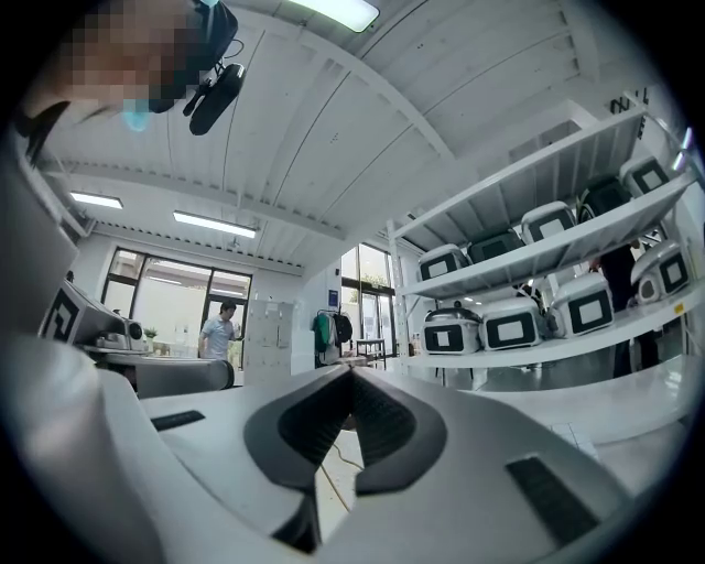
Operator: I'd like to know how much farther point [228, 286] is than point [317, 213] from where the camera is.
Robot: around 3.1 feet
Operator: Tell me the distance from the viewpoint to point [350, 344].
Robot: around 11.2 feet
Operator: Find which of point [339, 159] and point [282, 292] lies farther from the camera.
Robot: point [282, 292]
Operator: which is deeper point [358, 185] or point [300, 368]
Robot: point [300, 368]
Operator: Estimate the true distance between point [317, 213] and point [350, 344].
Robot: around 8.7 feet
